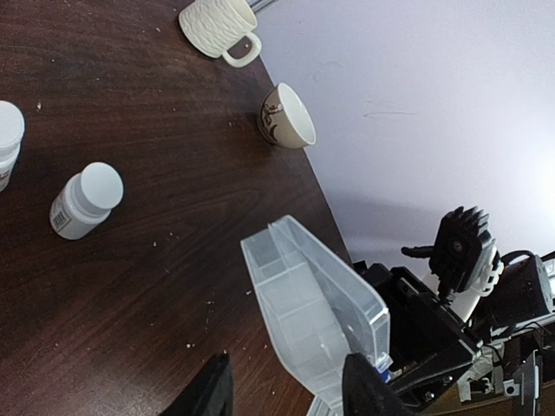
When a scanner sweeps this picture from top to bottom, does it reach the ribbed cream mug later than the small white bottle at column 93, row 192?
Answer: No
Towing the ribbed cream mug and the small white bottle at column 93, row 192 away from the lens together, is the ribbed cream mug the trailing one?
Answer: No
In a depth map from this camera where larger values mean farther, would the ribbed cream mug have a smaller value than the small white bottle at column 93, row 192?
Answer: No
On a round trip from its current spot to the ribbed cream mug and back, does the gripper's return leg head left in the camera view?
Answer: No
